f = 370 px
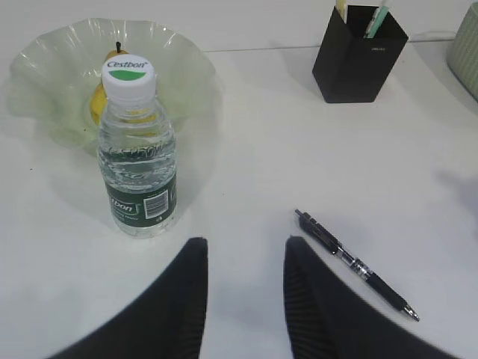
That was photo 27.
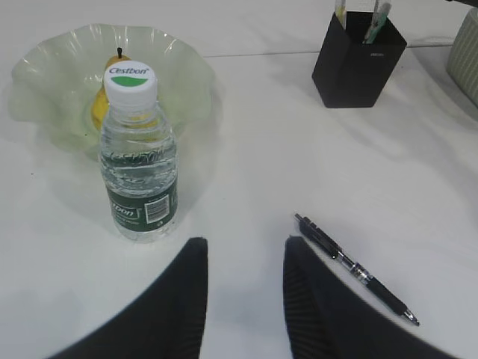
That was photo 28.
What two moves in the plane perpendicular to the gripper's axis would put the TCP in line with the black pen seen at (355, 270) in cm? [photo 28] 10.7cm right, 14.7cm down
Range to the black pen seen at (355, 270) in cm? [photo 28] Roughly 35.4cm
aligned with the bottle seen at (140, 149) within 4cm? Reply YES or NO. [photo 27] NO
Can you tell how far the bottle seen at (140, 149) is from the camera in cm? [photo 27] Roughly 25.7cm
